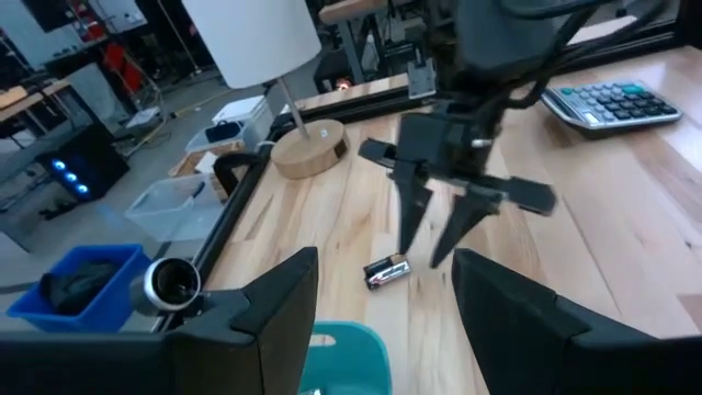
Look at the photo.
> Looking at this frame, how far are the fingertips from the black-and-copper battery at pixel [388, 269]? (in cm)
27.5cm.
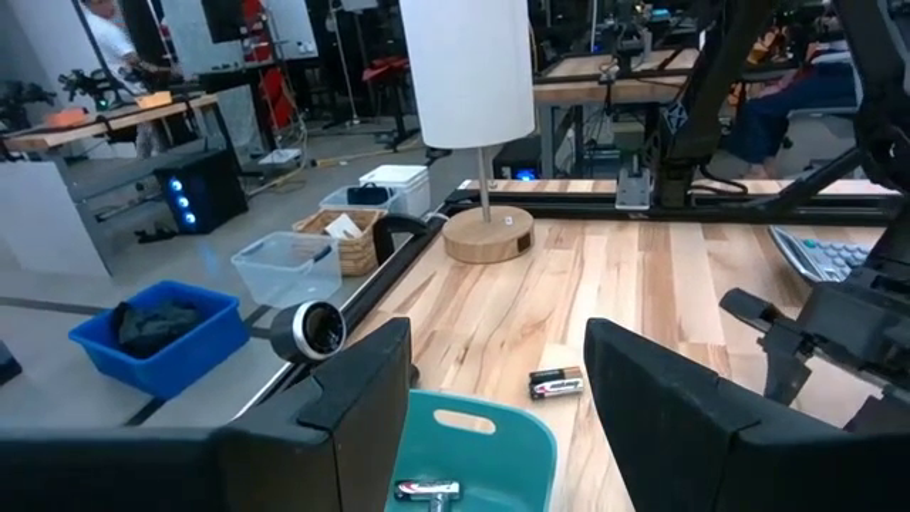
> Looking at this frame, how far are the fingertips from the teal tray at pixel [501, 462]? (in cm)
25.2cm.
